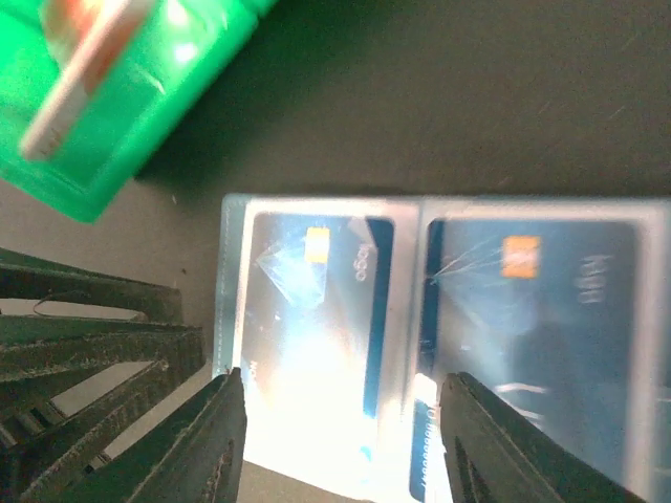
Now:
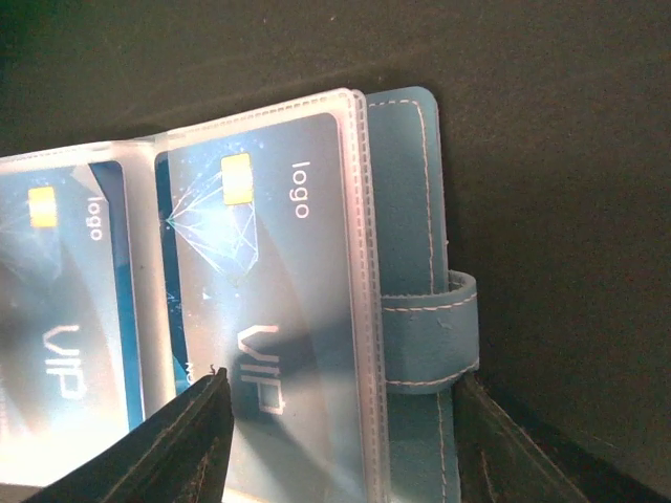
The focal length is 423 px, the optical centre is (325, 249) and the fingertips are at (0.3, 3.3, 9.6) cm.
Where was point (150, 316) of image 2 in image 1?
[399, 353]
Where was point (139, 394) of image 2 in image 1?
[375, 413]
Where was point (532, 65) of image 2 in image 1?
out of view
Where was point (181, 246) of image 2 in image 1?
[444, 301]
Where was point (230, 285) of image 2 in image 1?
[494, 343]
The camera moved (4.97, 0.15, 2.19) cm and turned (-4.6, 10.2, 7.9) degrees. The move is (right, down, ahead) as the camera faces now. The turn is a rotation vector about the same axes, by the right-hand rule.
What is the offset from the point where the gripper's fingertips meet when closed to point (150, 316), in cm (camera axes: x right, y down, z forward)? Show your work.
Match in image 1: (399, 353)
Lens distortion: small
Corrected for the turn = (399, 353) rotated by (4.6, -10.2, -7.9) degrees = (333, 311)
Disparity in x = 333 − 150 = 183 px
Pixels from centre = 333 − 325 = 8 px
Depth = (focal length × move right − pixels from centre × move ahead) / disparity = (423 × 4.97 − 8 × 2.19) / 183 = (2102.31 − 17.52) / 183 = 2084.79 / 183 = 11.4 cm
Right of the camera = (x − centre x) × depth / focal length = (150 − 325) × 11.4 / 423 = -4.7 cm
Down from the camera = (y − centre y) × depth / focal length = (316 − 249) × 11.4 / 423 = 1.8 cm
Offset = (right, down, depth) − fingertips = (-4.7, 1.8, 11.4) − (0.3, 3.3, 9.6) = (-5.0, -1.5, 1.8) cm
If I closed now, would that point be between the fingertips? no
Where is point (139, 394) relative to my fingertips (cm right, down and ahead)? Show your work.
Match in image 1: (375, 413)
Lens distortion: small
Corrected for the turn = (375, 413) rotated by (4.6, -10.2, -7.9) degrees = (318, 371)
Disparity in x = 318 − 139 = 179 px
Pixels from centre = 318 − 325 = -7 px
Depth = (focal length × move right − pixels from centre × move ahead) / disparity = (423 × 4.97 − (-7) × 2.19) / 179 = (2102.31 − (-15.33)) / 179 = 2117.64 / 179 = 11.8 cm
Right of the camera = (x − centre x) × depth / focal length = (139 − 325) × 11.8 / 423 = -5.2 cm
Down from the camera = (y − centre y) × depth / focal length = (394 − 249) × 11.8 / 423 = 4.0 cm
Offset = (right, down, depth) − fingertips = (-5.2, 4.0, 11.8) − (0.3, 3.3, 9.6) = (-5.5, 0.7, 2.2) cm
If I closed now, would that point be between the fingertips? no
